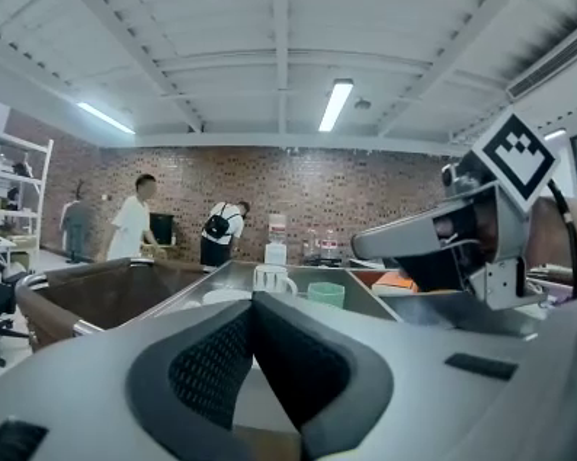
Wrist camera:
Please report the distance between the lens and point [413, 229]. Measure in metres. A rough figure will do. Close to 0.15 m.
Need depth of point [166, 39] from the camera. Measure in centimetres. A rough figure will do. Approximately 134 cm.
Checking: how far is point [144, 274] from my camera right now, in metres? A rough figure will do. 0.58 m, roughly.
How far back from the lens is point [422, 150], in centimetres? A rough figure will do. It's about 336 cm away.
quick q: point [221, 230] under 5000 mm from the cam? yes
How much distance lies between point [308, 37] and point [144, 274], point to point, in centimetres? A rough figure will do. Approximately 218 cm.
